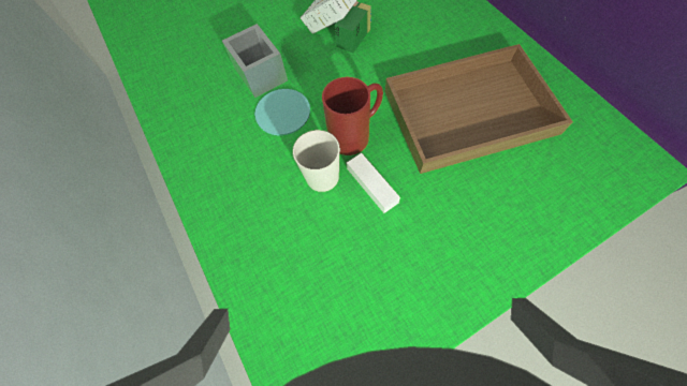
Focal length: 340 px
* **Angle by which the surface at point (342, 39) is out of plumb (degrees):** 0
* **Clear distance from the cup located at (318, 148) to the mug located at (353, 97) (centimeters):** 2
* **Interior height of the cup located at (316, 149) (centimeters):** 8
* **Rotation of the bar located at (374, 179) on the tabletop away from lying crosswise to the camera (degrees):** 54
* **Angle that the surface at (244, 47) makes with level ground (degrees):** 90
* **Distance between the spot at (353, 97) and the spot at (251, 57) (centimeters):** 25
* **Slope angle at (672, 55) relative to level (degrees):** 90
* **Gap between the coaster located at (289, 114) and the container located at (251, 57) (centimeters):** 1
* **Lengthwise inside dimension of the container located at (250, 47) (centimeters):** 7
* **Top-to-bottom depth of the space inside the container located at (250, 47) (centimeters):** 6
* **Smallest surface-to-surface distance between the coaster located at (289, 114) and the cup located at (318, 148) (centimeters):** 7
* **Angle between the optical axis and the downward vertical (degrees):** 24
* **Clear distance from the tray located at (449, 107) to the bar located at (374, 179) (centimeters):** 6
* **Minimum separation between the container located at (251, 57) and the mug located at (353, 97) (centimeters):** 14
